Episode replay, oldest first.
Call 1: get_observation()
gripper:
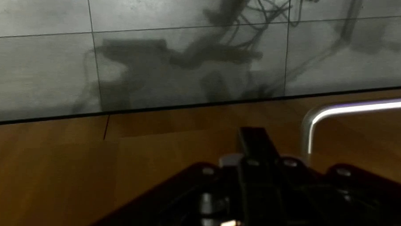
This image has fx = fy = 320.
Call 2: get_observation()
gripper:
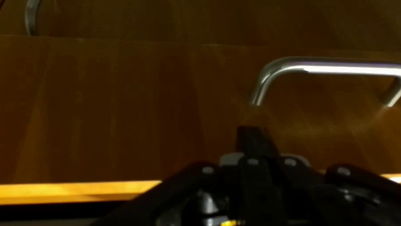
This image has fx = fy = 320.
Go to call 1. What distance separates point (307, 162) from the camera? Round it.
21 cm

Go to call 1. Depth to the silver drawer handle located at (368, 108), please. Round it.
23 cm

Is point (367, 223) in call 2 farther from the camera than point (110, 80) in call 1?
No

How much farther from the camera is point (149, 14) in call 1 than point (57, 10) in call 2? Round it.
71 cm

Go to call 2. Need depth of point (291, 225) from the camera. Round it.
10 cm

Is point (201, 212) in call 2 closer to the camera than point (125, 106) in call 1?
Yes

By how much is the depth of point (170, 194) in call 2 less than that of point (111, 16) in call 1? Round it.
94 cm

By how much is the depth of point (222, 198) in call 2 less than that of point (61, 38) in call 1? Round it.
93 cm

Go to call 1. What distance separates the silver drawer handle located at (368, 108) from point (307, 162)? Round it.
6 cm

